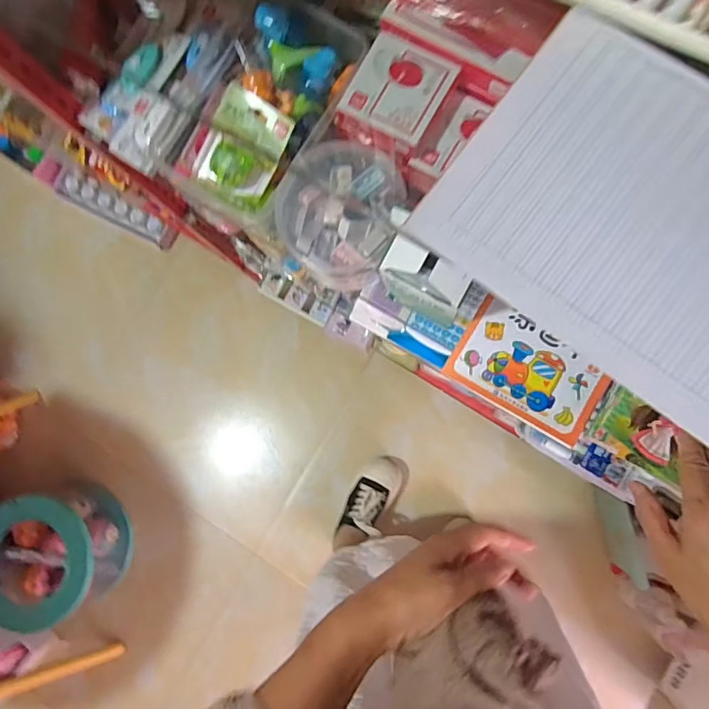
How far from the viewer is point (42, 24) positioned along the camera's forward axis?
1.653ft

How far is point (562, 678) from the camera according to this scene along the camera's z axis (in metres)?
0.623

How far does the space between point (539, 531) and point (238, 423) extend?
77.1 cm

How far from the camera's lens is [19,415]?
1219 millimetres

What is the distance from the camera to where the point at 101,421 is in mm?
1229

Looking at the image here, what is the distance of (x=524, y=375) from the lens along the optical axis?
457 millimetres

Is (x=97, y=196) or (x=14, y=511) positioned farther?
(x=97, y=196)

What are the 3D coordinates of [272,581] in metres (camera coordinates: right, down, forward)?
(-0.199, 0.548, 1.144)

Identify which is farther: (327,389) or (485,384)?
(327,389)

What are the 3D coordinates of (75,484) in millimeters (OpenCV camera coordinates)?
(-703, 328, 1194)

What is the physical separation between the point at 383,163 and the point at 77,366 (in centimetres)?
112.2

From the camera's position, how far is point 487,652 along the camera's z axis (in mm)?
306

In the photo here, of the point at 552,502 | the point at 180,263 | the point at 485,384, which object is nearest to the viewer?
the point at 485,384

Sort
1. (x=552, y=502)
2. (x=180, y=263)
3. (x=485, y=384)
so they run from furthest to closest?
(x=180, y=263)
(x=552, y=502)
(x=485, y=384)

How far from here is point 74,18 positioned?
0.533 m

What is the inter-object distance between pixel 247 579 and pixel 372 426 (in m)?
0.481

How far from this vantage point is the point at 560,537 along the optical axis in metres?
1.097

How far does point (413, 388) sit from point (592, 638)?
691mm

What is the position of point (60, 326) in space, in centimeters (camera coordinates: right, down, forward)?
(-78.1, -7.5, 125.6)

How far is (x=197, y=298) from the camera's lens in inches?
49.14

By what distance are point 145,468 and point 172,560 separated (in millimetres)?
239

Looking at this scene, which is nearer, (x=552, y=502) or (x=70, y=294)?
(x=552, y=502)

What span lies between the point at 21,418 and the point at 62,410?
3.98 inches
